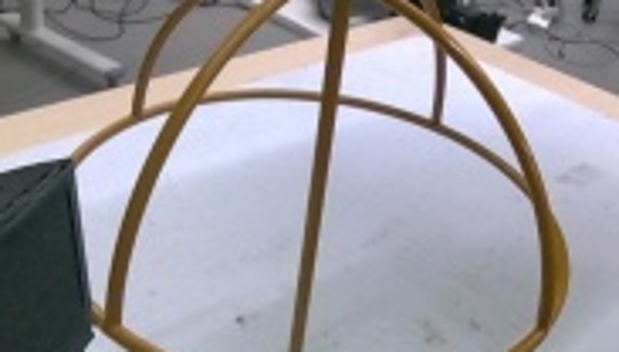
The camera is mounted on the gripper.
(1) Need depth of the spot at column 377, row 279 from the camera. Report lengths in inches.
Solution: Roughly 19.3 inches.
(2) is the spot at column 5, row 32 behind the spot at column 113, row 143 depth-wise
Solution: Yes.
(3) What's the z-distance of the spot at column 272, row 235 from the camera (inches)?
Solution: Roughly 20.4 inches.
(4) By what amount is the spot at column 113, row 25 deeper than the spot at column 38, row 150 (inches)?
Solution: Roughly 75.9 inches.
